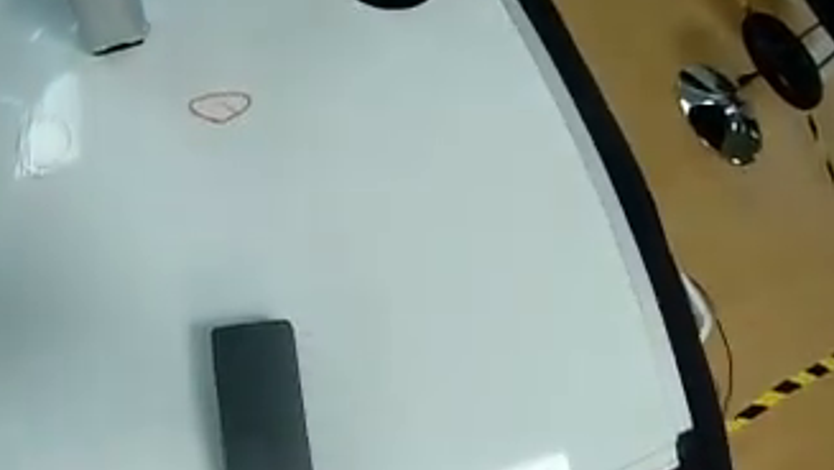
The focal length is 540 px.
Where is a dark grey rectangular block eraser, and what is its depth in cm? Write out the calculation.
Position in the image: (253, 353)
Opposite edges: (221, 425), (305, 413)
Apparent span = √((305 − 221)² + (425 − 413)²) = 85 px
True span ≈ 4.7 cm
Distance from the camera = focal length × true span / apparent span = 540 × 4.7 / 85 = 29.9 cm
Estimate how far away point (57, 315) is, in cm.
33.2
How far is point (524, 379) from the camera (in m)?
0.344
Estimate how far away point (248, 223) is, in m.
0.354
